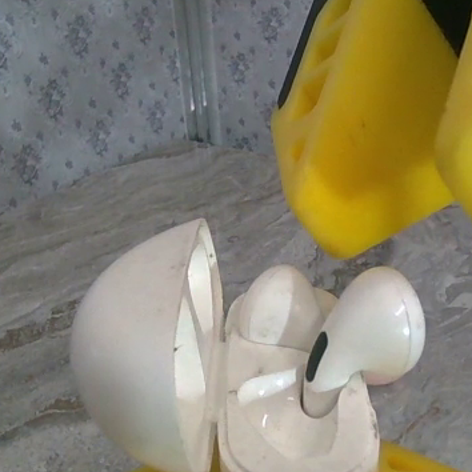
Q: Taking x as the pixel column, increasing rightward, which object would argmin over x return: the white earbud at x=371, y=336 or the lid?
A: the lid
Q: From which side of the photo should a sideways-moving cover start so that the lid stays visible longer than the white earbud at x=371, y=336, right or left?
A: right
